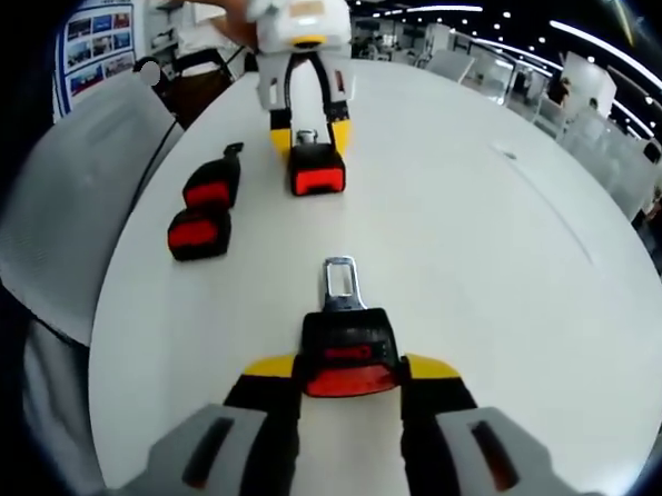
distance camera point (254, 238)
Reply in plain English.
Around 0.188 m.
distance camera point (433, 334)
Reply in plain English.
Around 0.136 m.
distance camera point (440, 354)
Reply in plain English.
Around 0.127 m.
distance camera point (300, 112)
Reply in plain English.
Around 0.389 m.
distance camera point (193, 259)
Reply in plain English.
Around 0.169 m.
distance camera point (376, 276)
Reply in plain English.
Around 0.165 m.
